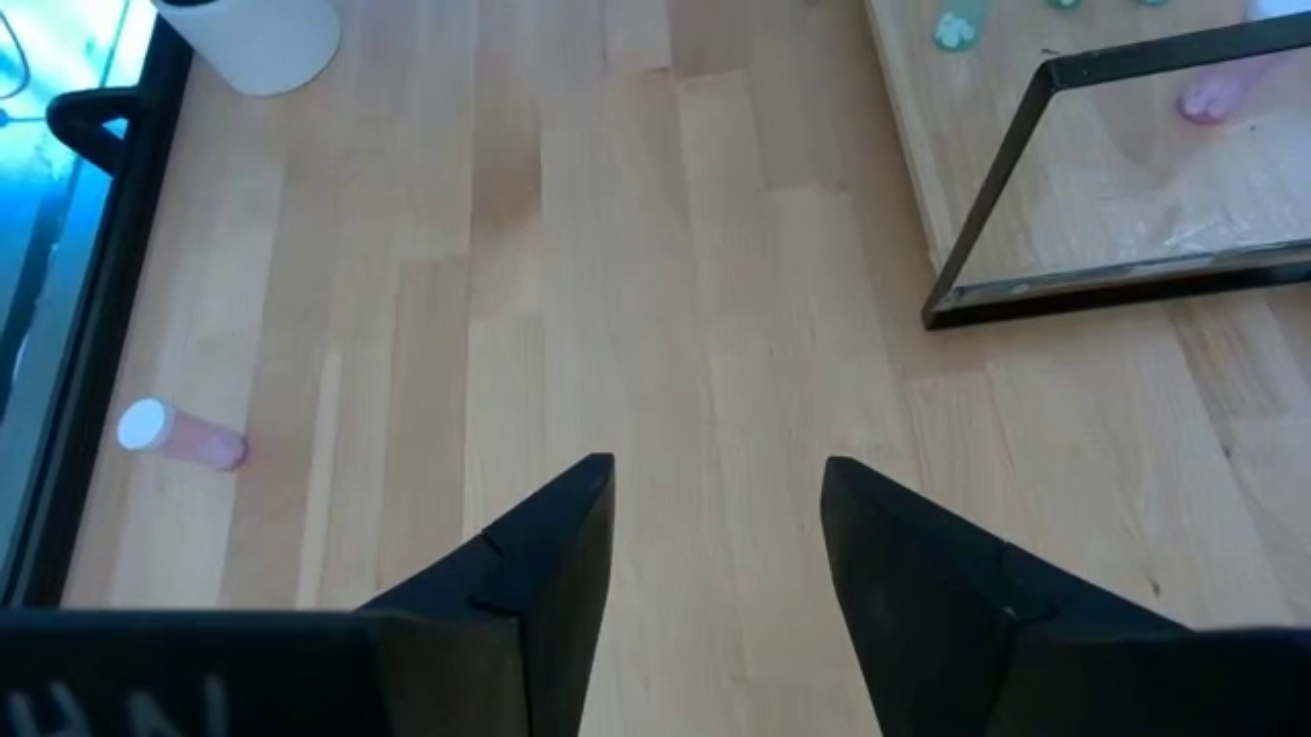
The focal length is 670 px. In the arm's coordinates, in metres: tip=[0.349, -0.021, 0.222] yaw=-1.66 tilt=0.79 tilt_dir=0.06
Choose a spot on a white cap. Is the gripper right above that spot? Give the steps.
White cap: at (142, 424)
Going straight down, the gripper lands at: (757, 615)
Error right in the picture ≈ -0.303 m
Error up in the picture ≈ 0.090 m
Picture right, in the arm's axes = (cos(yaw), sin(yaw)) = (cos(-1.66), sin(-1.66)) = (-0.089, -0.996)
Picture up, in the arm's axes = (-sin(yaw), cos(yaw)) = (0.996, -0.089)
Move = error right × picture right + error up × picture up = -0.303 × (-0.089, -0.996) + 0.090 × (0.996, -0.089) = (0.117, 0.294) m
Target = tip + move = (0.349, -0.021) + (0.117, 0.294) = (0.466, 0.273) m
Length of the move = √(0.117² + 0.294²) = 0.316 m
Lined up (within 0.02 m)? 0.316 ≥ 0.02, so no
